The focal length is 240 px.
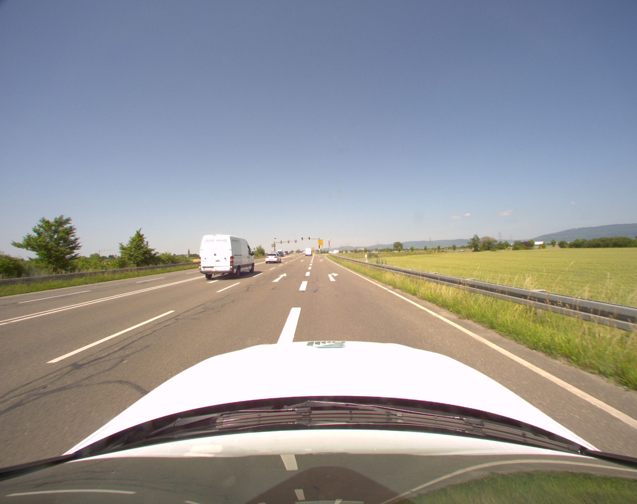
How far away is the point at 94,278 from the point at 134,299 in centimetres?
1238

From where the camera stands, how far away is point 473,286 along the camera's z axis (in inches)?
241

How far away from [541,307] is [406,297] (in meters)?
3.76

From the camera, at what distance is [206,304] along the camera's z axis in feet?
24.0

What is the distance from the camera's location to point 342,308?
6.37 meters

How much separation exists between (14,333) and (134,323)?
2.14 metres

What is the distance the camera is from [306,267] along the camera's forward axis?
2404cm

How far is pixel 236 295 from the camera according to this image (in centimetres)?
859

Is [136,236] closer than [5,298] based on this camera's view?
No

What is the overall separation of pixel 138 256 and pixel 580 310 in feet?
114

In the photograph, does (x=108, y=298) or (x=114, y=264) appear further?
(x=114, y=264)

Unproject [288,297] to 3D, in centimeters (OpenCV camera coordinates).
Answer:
(-118, 159, 822)

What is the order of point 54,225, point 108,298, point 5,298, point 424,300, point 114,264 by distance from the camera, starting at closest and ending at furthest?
point 424,300
point 108,298
point 5,298
point 54,225
point 114,264

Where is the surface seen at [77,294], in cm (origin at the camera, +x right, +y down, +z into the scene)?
(-1089, 191, 1058)

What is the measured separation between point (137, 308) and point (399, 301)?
25.0ft

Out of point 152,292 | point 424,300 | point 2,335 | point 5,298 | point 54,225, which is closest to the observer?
point 2,335

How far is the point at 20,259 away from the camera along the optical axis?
54.1ft

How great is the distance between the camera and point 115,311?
6.61 metres

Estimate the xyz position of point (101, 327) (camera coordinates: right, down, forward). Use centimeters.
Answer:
(-474, 161, 509)

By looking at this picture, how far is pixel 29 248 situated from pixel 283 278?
21.6 m

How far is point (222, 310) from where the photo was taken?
21.1ft

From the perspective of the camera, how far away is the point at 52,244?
19093 mm

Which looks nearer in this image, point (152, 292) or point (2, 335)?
point (2, 335)
